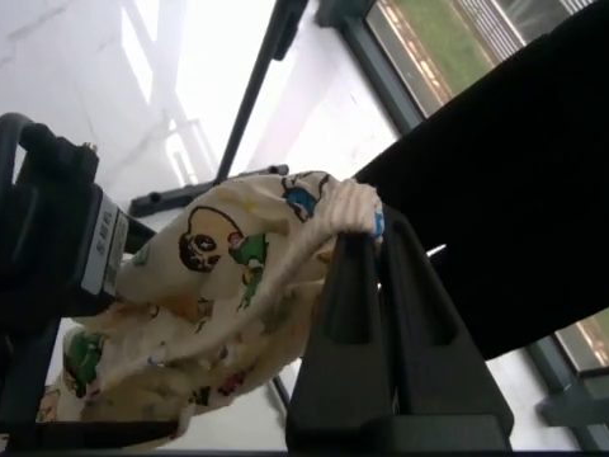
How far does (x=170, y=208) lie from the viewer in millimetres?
1016

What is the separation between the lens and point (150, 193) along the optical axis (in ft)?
3.23

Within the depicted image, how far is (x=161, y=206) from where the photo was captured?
990 mm

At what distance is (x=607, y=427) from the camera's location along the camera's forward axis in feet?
3.69
